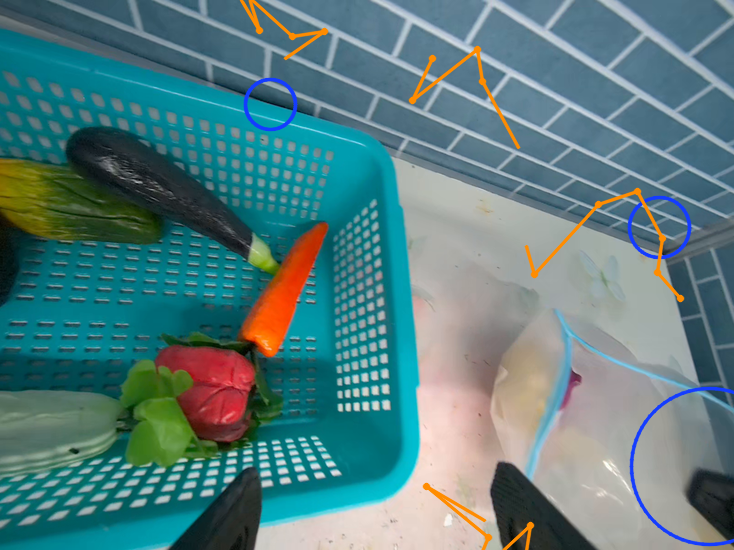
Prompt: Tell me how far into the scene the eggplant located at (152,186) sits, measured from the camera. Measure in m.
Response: about 0.224 m

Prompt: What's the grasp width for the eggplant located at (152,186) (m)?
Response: about 0.036 m

